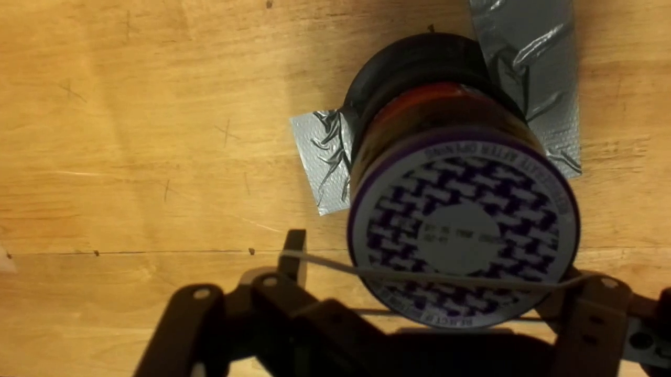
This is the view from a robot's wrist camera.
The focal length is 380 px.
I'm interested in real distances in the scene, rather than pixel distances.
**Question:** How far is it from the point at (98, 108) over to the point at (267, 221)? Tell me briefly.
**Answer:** About 14.0 cm.

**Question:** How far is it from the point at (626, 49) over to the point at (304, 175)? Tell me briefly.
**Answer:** About 19.8 cm.

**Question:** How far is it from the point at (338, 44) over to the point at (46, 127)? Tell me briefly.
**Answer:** About 22.1 cm.

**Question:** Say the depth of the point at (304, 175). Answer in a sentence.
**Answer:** The point at (304, 175) sits about 26.5 cm away.

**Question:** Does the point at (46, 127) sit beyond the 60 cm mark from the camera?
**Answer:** no

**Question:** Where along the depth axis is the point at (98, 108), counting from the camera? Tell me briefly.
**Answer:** Roughly 26.7 cm from the viewpoint.

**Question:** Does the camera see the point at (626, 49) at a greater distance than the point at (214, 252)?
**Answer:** no

